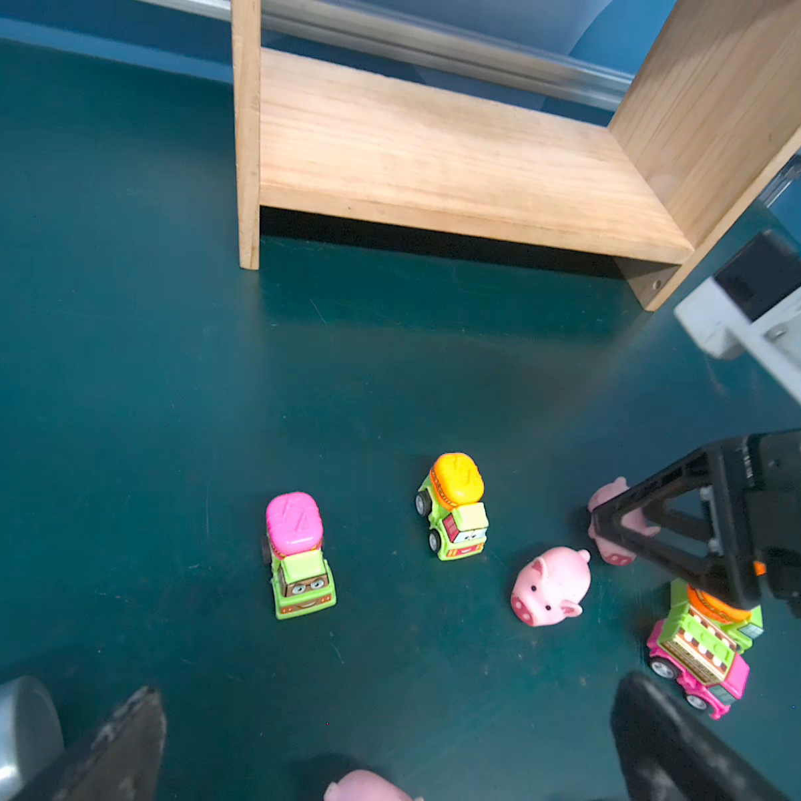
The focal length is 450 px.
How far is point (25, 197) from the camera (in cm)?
32.3
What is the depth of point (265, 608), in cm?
22.2
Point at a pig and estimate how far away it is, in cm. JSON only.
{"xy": [551, 585], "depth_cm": 24.0}
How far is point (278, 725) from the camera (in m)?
0.199
